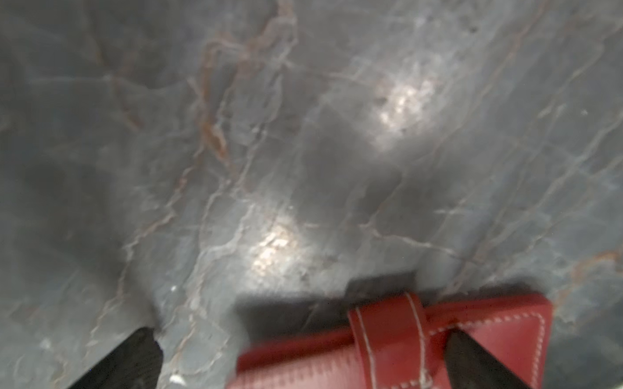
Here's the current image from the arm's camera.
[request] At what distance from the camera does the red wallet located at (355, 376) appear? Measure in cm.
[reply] 10.0
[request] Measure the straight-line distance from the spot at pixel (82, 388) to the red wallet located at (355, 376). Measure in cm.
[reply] 7.5
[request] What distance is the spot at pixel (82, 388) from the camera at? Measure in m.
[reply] 0.070
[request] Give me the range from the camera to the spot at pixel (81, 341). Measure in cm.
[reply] 10.5
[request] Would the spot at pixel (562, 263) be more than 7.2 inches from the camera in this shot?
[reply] no
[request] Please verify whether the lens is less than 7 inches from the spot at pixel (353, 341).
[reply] yes
